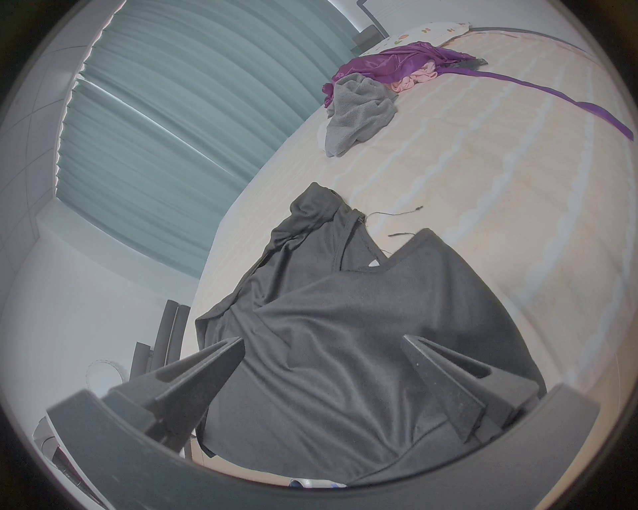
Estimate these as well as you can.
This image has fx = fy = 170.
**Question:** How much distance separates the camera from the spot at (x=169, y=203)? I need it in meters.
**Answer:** Approx. 1.421 m

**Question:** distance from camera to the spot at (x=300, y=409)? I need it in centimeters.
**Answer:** Approx. 15.2 cm

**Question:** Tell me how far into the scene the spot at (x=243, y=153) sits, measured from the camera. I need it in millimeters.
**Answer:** Approx. 1321 mm

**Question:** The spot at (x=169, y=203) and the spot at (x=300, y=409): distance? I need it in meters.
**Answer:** Approx. 2.135 m

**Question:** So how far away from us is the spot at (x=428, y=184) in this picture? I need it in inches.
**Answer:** Approx. 6.7 in

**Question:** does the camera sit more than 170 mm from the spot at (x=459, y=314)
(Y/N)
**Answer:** N

